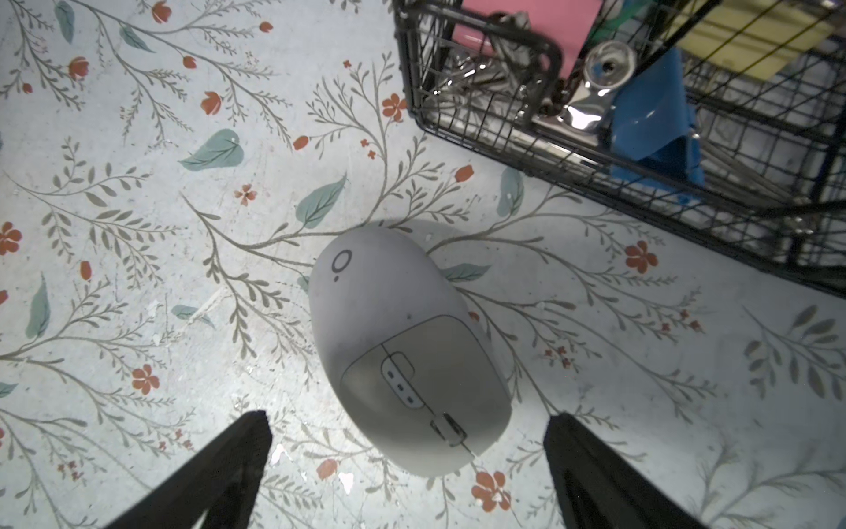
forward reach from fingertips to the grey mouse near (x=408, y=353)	1.9 centimetres
